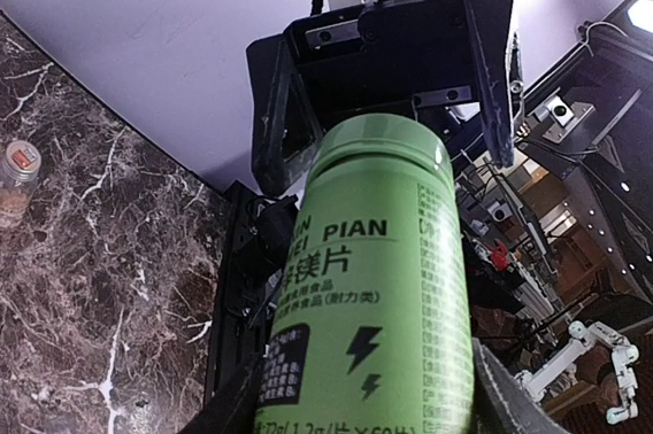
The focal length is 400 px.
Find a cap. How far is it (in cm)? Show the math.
Pixel: (386, 134)
Edges: (322, 143), (447, 154)
Apparent size = sqrt((447 - 322)**2 + (154 - 143)**2) = 125 px
Actual size ~ 4.0 cm
Depth = focal length * actual size / apparent size = 400 * 4.0 / 125 = 12.8 cm
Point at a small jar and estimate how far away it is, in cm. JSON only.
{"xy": [21, 157], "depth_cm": 27.1}
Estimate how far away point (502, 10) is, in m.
0.145
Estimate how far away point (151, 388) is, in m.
0.322
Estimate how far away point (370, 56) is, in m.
0.188
